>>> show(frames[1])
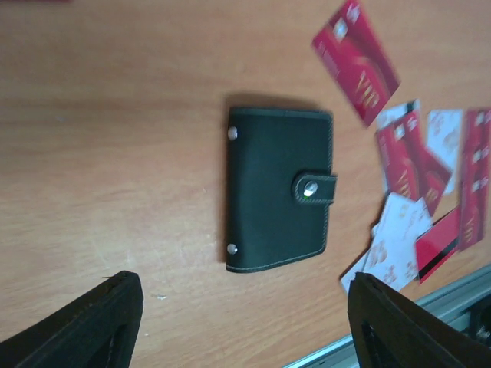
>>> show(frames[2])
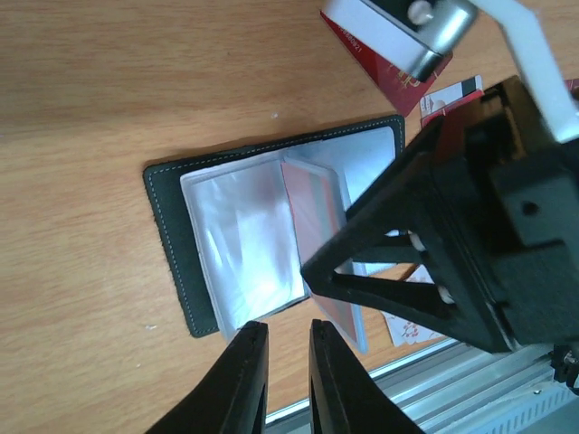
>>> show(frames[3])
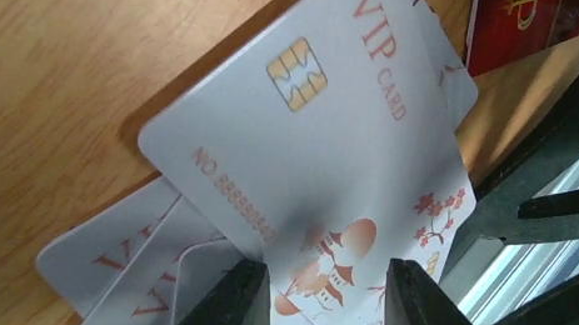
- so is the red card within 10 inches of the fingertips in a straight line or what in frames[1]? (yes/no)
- Yes
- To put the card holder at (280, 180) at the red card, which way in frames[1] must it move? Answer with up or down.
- Up
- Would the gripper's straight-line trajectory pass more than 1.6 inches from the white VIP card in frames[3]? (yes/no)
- No
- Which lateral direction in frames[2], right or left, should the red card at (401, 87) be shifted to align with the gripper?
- Left
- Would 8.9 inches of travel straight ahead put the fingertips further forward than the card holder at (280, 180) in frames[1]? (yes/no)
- Yes
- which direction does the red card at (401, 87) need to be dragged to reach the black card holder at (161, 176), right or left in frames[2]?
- Left
